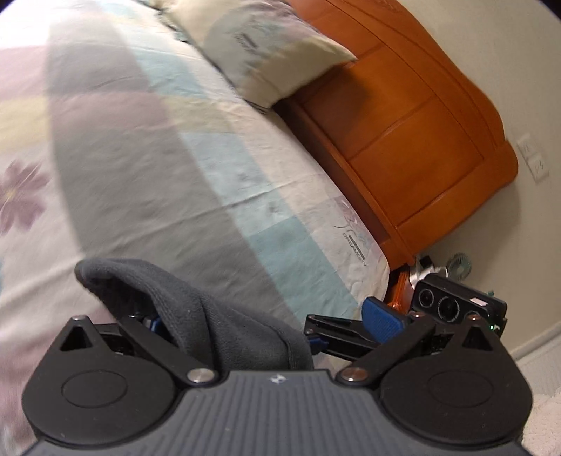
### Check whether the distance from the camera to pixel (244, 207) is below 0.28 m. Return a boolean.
false

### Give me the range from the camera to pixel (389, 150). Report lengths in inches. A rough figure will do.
29 in

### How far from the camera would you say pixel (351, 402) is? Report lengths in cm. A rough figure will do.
5 cm

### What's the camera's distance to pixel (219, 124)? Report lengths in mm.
540 mm

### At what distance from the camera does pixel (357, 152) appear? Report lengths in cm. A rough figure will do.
77 cm

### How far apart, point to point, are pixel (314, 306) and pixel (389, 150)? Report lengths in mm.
557 mm

